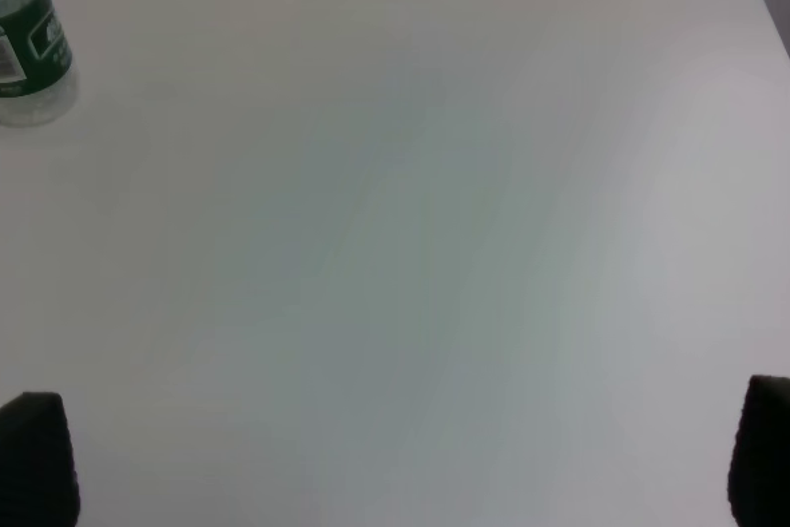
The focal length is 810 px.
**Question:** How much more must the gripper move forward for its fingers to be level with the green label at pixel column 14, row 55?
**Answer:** 29 centimetres in the pointing direction.

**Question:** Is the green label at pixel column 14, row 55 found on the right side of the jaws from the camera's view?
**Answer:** No

